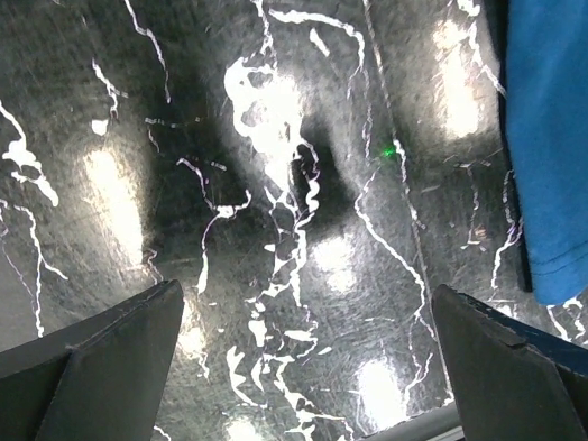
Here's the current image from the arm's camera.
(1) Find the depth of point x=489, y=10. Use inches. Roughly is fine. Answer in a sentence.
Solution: Looking through the camera, point x=489, y=10 is about 7 inches away.
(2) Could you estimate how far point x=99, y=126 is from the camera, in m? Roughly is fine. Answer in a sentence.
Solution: The depth of point x=99, y=126 is 0.17 metres.
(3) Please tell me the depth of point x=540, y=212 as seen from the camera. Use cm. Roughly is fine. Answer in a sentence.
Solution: From the viewpoint of this photo, point x=540, y=212 is 21 centimetres away.
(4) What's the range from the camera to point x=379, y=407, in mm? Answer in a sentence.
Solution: Point x=379, y=407 is at a depth of 231 millimetres.
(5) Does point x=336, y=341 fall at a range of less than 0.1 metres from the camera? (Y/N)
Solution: N
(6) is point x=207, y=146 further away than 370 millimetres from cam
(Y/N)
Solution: N
